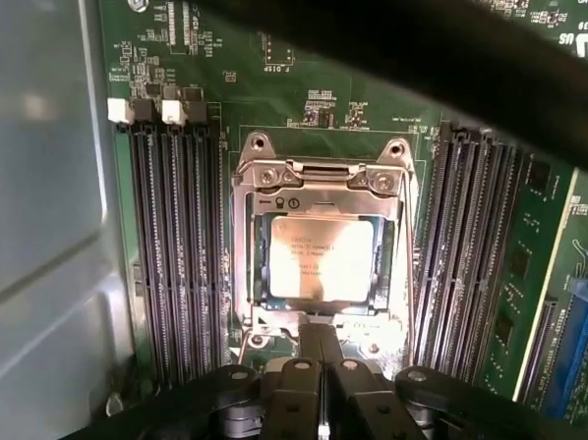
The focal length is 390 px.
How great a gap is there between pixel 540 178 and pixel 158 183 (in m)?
0.146

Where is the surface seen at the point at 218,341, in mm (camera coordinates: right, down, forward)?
(-37, 59, 188)

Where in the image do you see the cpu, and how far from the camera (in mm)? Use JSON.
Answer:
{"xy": [322, 258], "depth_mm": 164}

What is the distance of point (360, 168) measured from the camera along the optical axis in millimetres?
154

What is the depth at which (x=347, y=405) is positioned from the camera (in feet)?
0.319

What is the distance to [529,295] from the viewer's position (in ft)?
0.467

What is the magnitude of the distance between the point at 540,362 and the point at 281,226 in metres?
0.133

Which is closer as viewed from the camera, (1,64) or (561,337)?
(1,64)

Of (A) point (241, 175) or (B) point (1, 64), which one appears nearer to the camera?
(B) point (1, 64)

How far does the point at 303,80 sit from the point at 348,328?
0.109 m

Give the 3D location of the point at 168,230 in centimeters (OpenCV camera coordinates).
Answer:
(-5.5, 0.5, 16.8)

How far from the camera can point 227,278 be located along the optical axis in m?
0.176

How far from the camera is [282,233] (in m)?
0.161

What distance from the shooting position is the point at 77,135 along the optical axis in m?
0.143

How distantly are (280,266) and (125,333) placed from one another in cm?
8.9

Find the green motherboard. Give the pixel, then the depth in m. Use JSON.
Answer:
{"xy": [219, 77], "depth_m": 0.150}

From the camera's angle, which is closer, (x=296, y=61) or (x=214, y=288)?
(x=296, y=61)

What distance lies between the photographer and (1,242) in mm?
111

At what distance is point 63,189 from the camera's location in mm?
137
